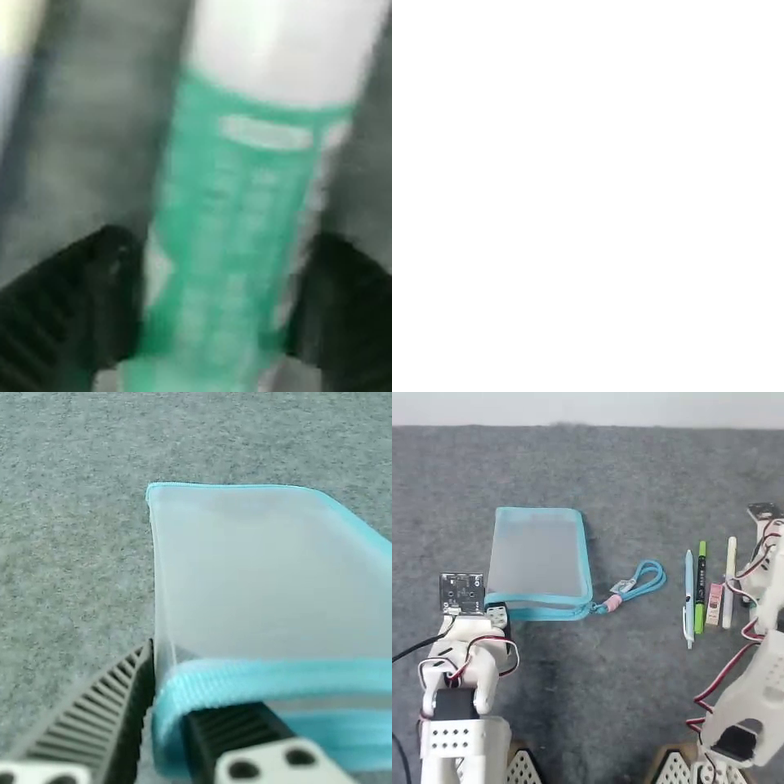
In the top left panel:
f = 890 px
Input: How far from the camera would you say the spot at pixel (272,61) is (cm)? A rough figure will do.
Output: 9cm or so.
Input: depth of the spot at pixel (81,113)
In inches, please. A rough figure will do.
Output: That's 4in.
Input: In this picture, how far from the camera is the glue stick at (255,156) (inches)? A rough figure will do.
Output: 4in or so.
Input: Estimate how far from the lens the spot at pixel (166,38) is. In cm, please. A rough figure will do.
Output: The camera is 10cm from the spot at pixel (166,38).
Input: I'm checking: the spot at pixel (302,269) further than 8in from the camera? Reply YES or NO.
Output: NO.
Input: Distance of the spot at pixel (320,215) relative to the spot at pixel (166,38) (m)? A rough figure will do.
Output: Around 0.03m.
